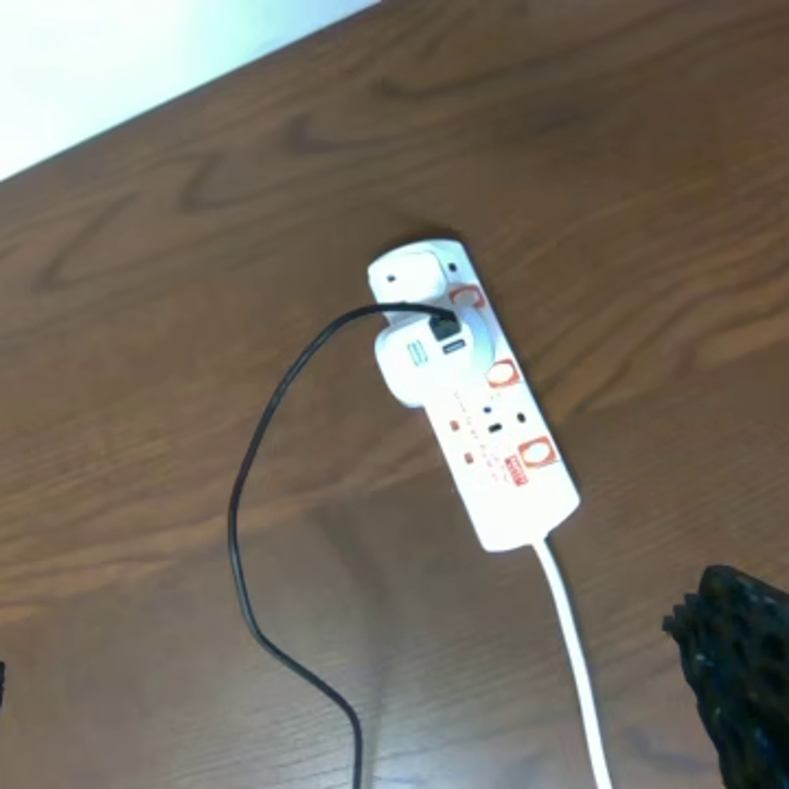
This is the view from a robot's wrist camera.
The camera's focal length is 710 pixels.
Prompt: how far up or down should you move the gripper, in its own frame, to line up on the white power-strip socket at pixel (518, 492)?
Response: down 16.7 cm

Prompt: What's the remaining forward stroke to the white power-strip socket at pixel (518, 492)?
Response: 30.2 cm

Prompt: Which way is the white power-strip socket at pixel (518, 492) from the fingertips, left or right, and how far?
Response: right 12.9 cm

